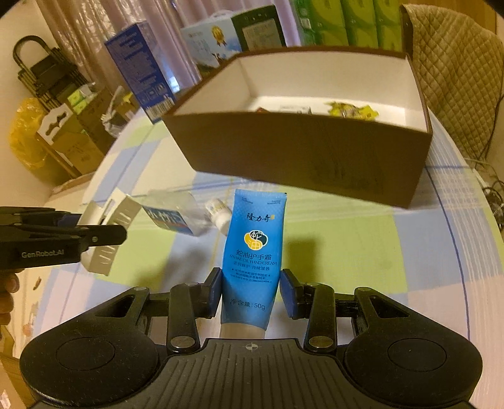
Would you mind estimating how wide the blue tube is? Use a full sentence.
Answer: Width-wise, the blue tube comes in at 0.038 m.
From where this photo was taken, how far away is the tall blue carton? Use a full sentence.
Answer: From the viewpoint of this photo, the tall blue carton is 0.396 m away.
